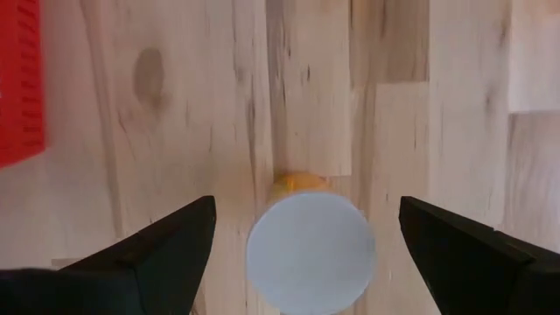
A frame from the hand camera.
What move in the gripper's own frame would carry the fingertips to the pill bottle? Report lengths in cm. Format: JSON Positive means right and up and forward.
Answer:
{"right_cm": -0.2, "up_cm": -0.6, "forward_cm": -1.9}
